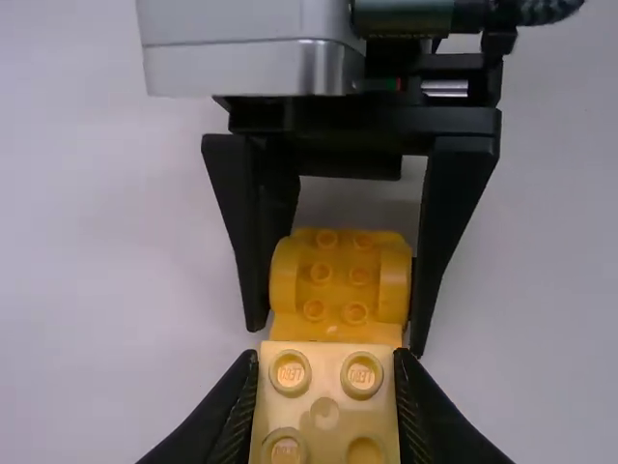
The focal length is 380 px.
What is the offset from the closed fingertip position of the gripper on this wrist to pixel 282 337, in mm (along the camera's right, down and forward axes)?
(-13, 2, 38)

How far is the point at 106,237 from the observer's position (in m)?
0.207

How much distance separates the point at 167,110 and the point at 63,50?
15.1 centimetres

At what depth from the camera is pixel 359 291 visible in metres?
0.140

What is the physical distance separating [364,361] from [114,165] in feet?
0.712

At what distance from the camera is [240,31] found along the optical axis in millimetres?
71

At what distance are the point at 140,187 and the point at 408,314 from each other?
173mm

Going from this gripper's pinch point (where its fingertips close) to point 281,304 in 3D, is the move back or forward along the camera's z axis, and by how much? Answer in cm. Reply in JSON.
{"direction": "forward", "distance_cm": 4.4}

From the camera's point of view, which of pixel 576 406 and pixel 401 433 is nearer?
pixel 401 433

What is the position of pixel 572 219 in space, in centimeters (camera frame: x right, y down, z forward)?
(12.1, -0.7, 17.7)

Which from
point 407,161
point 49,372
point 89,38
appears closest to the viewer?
point 49,372

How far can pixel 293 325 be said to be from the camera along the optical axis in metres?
0.136

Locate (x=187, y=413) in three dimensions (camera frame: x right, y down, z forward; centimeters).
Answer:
(-5.3, 7.3, 15.3)

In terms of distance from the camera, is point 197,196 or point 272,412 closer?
point 272,412

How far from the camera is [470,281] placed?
0.551 ft

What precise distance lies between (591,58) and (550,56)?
0.075 feet

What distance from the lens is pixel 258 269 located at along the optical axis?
144 mm

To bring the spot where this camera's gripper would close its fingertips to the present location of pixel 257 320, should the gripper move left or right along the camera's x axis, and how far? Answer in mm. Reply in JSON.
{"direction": "left", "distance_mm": 24}

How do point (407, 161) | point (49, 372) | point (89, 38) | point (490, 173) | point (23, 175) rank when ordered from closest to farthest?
point (490, 173) → point (49, 372) → point (407, 161) → point (23, 175) → point (89, 38)

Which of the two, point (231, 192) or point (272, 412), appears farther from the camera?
point (231, 192)

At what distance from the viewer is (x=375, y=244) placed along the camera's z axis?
149 millimetres

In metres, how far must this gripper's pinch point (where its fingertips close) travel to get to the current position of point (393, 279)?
0.050

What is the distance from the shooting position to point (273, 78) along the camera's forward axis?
0.071 m

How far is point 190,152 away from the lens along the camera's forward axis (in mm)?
234

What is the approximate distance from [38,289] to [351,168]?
173 millimetres

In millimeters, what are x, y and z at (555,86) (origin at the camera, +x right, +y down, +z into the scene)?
(144, -90, 225)
